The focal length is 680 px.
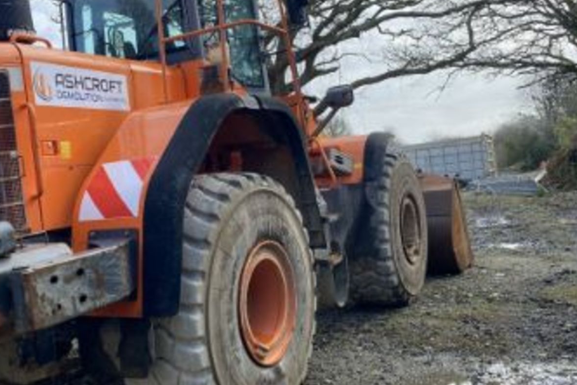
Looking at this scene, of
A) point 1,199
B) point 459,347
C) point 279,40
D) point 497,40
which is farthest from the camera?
point 497,40

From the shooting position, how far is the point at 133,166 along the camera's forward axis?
319 cm

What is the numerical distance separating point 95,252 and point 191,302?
1.68ft

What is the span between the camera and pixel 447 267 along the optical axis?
23.4 feet

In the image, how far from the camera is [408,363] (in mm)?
4371

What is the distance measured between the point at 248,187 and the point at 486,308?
2.91 meters

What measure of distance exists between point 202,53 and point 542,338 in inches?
115

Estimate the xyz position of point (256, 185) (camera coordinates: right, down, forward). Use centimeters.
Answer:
(-17, -3, 355)

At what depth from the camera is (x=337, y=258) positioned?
4.85 meters

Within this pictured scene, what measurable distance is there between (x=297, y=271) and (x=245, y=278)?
0.57 m

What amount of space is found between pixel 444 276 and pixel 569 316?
204 centimetres

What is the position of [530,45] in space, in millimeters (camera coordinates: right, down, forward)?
(5346, -3255, 15607)

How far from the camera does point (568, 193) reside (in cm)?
1531

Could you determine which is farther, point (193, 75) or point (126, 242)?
point (193, 75)

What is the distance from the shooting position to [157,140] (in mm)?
3297

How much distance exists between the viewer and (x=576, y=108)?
77.5 feet

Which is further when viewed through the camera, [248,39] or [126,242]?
[248,39]

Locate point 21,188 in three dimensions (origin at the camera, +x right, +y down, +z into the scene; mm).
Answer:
(-1212, -17, 2985)

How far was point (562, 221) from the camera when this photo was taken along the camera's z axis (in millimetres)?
10913

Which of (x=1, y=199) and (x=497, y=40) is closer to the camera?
(x=1, y=199)

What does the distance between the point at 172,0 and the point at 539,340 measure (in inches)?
128

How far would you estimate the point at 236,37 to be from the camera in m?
4.74

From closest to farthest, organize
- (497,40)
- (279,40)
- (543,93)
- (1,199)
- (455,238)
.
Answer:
(1,199)
(279,40)
(455,238)
(497,40)
(543,93)
